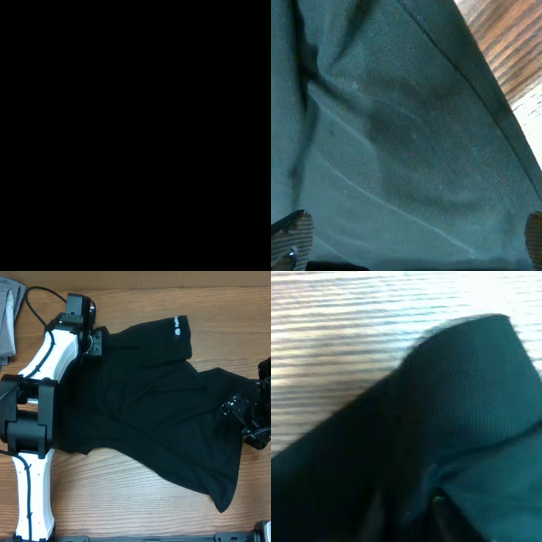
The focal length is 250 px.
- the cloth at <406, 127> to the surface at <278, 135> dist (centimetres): 9.0
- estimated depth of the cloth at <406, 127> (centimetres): 14.0
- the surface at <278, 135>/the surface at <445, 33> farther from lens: surface at <278, 135>
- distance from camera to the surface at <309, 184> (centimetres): 19.2
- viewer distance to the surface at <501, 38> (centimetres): 10.5
